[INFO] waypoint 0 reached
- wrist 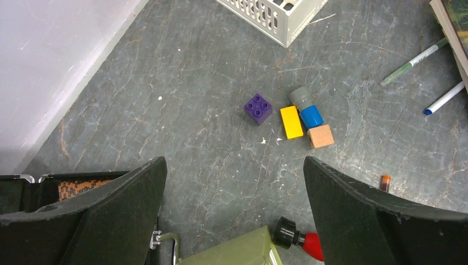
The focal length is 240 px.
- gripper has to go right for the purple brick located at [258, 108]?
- Yes.
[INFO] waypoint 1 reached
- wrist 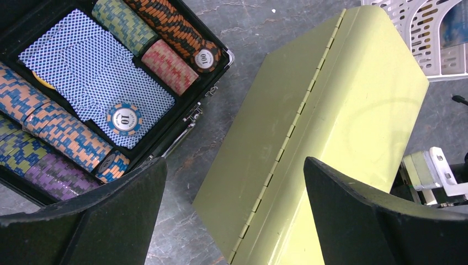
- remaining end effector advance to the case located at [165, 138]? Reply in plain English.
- To be level with the case located at [165, 138], the gripper must still advance 12.1 centimetres.
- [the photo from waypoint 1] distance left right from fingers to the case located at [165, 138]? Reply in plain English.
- Relative to the jaws, the side-to-side position of the case located at [165, 138] is 9.5 centimetres left.
